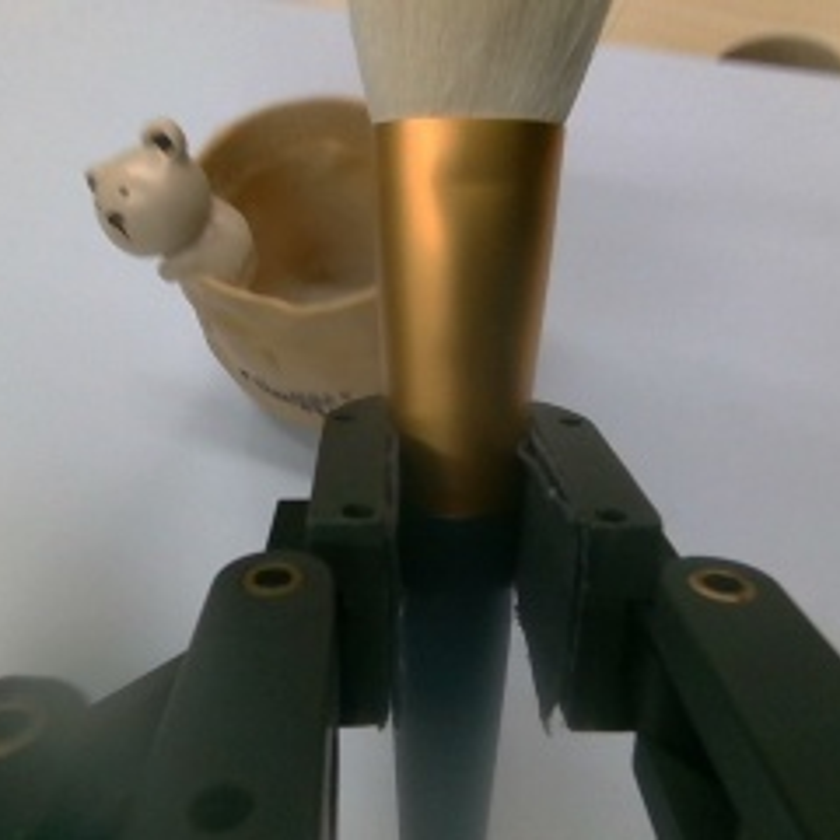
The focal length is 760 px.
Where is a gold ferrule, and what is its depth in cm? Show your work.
Position in the image: (470, 169)
Opposite edges: (469, 120), (469, 512)
Span in pixels = 512 − 120 = 392 px
Actual span ≈ 3.9 cm
Distance = focal length × actual span / span in pixels = 760 × 3.9 / 392 = 7.6 cm
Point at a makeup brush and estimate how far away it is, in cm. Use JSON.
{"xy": [470, 61], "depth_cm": 6.7}
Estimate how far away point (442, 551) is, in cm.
8.3
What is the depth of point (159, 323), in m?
0.28
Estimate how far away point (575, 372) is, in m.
0.23
